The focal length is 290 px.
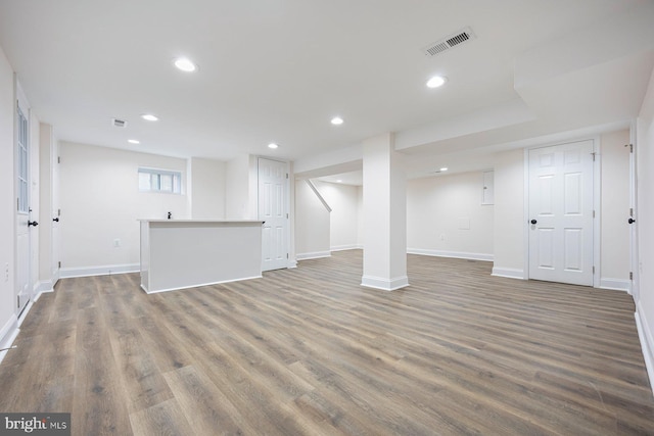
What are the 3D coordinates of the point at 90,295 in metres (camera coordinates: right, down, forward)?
(-3.12, 1.02, 3.76)

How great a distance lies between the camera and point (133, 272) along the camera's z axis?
5.49 meters

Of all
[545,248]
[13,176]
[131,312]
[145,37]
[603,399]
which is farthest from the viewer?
[545,248]

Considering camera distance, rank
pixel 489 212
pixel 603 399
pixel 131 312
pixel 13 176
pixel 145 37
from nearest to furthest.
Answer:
pixel 603 399
pixel 145 37
pixel 13 176
pixel 131 312
pixel 489 212

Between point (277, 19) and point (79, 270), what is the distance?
18.2 feet

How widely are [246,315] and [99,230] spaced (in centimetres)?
407

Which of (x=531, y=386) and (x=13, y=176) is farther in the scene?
(x=13, y=176)

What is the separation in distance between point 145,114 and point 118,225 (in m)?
2.87

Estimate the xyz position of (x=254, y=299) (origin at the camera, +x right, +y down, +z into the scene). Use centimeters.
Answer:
(-91, 103, 360)

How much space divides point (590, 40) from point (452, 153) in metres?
3.48

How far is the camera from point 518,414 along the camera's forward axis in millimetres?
1451

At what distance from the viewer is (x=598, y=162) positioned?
166 inches

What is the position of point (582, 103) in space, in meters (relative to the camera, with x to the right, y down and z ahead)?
(2.18, -0.98, 2.43)

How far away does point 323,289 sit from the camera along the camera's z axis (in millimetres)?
4137

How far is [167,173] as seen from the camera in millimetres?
6086

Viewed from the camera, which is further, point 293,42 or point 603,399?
point 293,42

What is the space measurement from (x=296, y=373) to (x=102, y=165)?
557 cm

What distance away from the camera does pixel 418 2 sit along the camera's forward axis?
172 cm

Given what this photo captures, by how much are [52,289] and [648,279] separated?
21.8ft

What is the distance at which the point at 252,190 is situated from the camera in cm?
568

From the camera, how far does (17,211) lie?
8.64 feet

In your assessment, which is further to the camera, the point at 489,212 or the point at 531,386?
the point at 489,212

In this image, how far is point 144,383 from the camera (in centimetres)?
171
